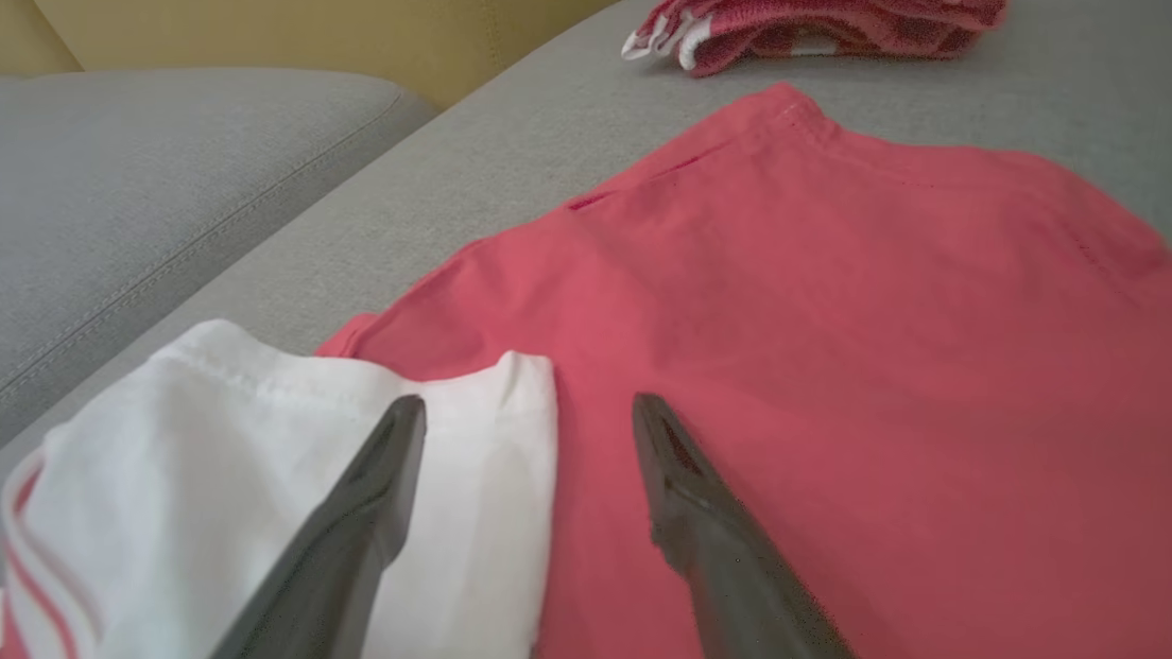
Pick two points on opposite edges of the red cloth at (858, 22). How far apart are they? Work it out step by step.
Real size ≈ 14.3 cm
Edge pixels: (644, 22), (1001, 22)
Size in pixels = 1001 − 644 = 357 px
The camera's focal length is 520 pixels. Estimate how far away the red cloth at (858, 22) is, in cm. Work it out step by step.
Distance = focal length × real size ÷ size in pixels = 520 × 14.3 ÷ 357 = 20.8 cm
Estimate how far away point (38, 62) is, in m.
1.075
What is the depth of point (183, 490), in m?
0.104
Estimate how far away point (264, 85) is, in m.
0.500
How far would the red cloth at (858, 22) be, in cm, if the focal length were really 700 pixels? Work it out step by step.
Distance = focal length × real size ÷ size in pixels = 700 × 14.3 ÷ 357 = 28.0 cm
